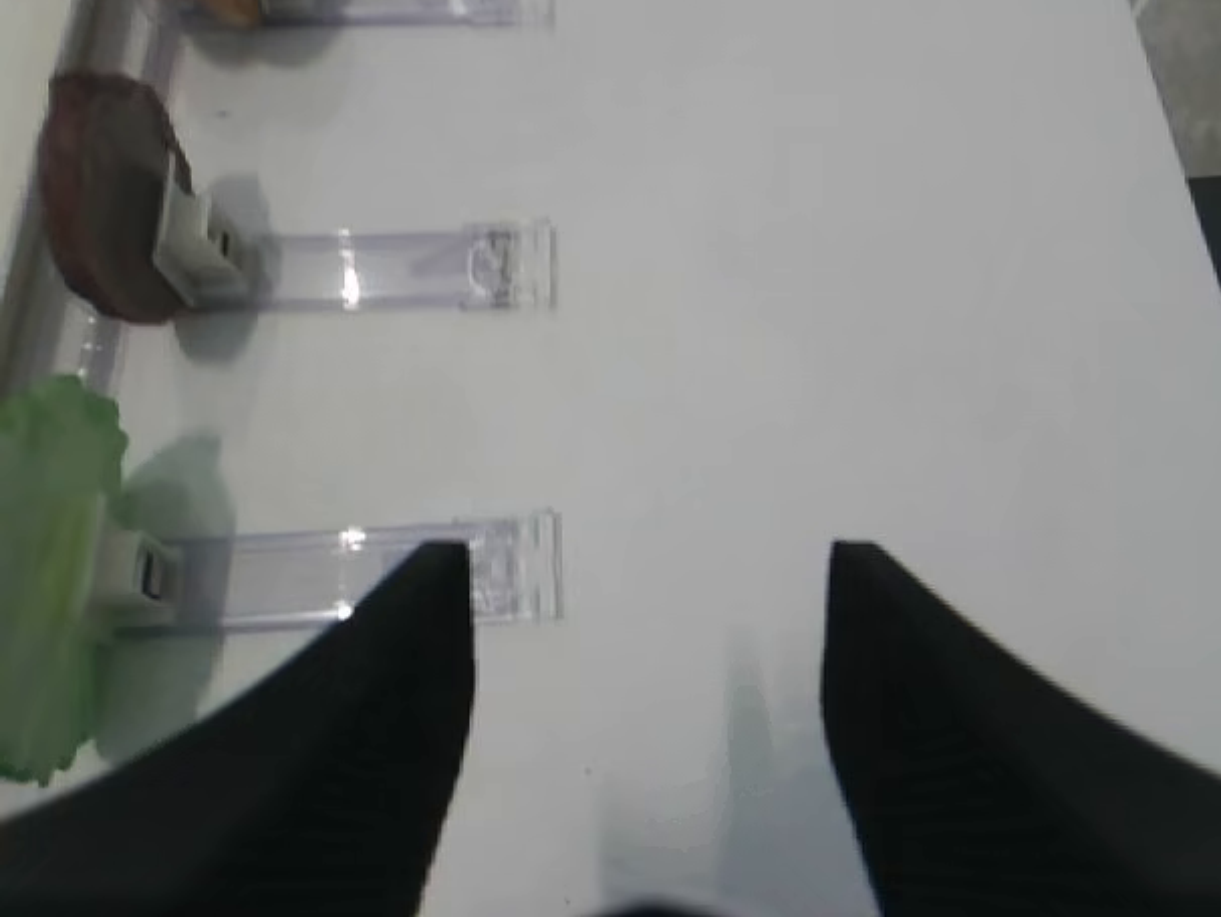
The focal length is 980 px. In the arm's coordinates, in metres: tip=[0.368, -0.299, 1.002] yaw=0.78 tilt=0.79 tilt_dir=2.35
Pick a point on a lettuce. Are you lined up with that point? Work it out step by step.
Lettuce: pixel (45, 557)
Going straight down, the gripper lands at: (640, 750)
Error right in the image: about -0.170 m
Error up in the image: about 0.047 m
Image right, in the arm's axes = (cos(yaw), sin(yaw)) = (cos(0.78), sin(0.78)) = (0.711, 0.703)
Image up, in the arm's axes = (-sin(yaw), cos(yaw)) = (-0.703, 0.711)
Move = error right * image right + error up * image up = -0.170 * (0.711, 0.703) + 0.047 * (-0.703, 0.711) = (-0.154, -0.086) m
Goal = tip + move = (0.368, -0.299) + (-0.154, -0.086) = (0.214, -0.385) m
Length of the move = sqrt((-0.154)^2 + (-0.086)^2) = 0.176 m
Lined up (within 0.02 m)? 0.176 >= 0.02, so no
